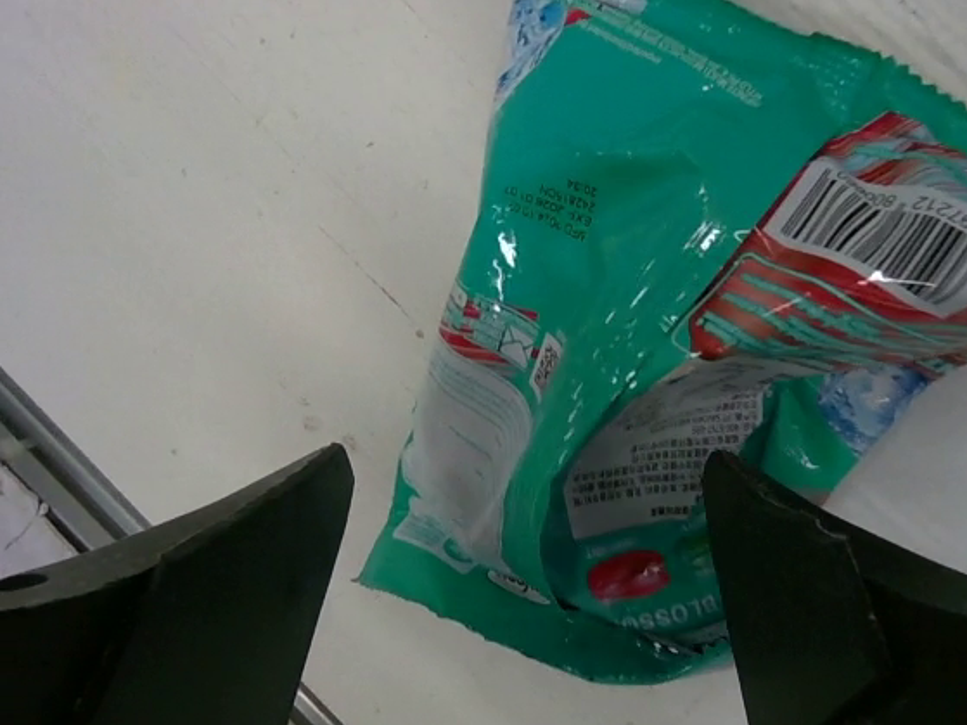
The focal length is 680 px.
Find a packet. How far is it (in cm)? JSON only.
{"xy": [748, 232], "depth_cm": 11.2}
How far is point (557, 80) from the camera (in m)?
0.132
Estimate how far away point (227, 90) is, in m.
0.190
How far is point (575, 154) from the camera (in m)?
0.130
